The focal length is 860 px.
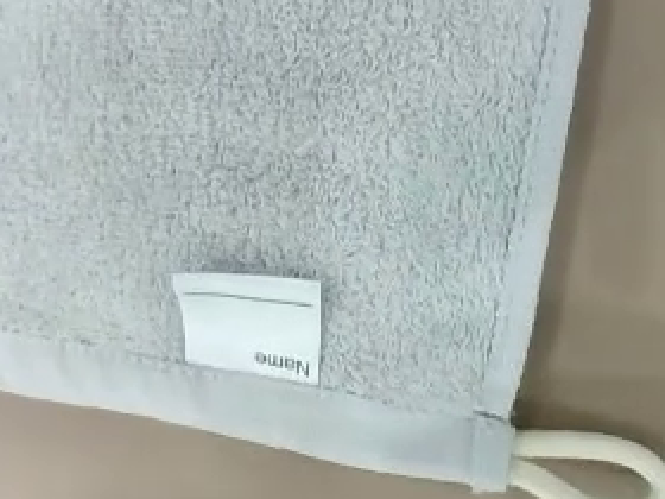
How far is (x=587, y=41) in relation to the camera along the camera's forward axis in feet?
0.490

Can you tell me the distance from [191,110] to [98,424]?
0.269ft

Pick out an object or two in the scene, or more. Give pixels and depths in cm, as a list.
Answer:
- small name tag (248, 326): 18.4 cm
- towel (127, 41): 16.9 cm

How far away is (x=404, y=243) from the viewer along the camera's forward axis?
17.0 cm

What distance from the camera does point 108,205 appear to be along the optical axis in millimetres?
182

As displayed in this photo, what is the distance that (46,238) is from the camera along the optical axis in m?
0.189

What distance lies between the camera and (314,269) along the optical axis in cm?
17.7

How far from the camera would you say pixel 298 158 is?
0.169 m

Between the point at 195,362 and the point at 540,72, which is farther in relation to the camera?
the point at 195,362

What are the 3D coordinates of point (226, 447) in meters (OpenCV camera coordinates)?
(-0.025, 0.046, 0.196)

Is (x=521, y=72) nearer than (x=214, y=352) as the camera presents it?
Yes

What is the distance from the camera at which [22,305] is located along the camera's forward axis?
0.645 ft

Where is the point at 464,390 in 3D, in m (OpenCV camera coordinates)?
(0.027, 0.030, 0.177)

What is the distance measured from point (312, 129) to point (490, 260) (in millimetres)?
43

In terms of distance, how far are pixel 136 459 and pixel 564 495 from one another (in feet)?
0.335

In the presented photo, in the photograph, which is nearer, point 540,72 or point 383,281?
point 540,72

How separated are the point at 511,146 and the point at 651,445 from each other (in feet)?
0.236

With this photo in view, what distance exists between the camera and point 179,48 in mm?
168
